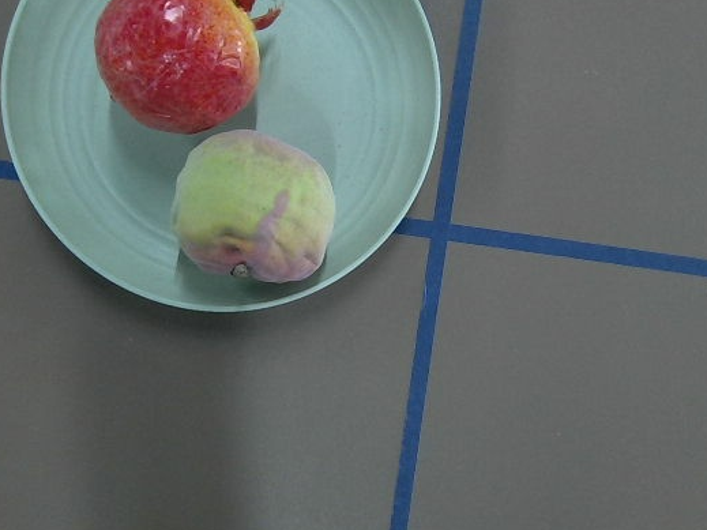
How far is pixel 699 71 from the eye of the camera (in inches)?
14.71

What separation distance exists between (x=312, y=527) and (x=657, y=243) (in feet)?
0.85

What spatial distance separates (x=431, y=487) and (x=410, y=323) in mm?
95

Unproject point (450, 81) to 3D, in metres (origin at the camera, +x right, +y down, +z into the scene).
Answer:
(0.056, -0.106, 0.361)

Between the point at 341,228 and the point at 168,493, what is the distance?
178 millimetres

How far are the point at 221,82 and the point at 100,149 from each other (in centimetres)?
9.2

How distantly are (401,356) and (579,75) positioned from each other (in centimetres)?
19.3

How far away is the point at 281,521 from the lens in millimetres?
359

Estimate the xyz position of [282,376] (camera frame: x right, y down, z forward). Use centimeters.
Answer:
(-4.0, 6.3, 35.6)

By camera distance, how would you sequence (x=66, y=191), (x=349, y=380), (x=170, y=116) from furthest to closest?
(x=349, y=380) > (x=66, y=191) > (x=170, y=116)

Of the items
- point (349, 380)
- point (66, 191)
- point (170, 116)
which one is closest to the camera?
point (170, 116)

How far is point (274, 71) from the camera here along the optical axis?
0.35m

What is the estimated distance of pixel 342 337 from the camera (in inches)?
14.12

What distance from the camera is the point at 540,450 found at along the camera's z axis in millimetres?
370

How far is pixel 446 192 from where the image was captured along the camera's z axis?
1.188 ft

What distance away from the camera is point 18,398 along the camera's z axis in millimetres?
344

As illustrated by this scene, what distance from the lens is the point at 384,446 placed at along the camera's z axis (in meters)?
0.36

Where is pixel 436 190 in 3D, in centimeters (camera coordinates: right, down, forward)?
(4.8, -4.3, 36.1)

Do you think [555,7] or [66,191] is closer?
[66,191]

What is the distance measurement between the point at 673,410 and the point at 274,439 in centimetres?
23.4

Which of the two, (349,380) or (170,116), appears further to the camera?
(349,380)

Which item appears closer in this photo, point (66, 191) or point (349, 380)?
point (66, 191)

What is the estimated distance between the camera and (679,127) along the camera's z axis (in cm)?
37.3
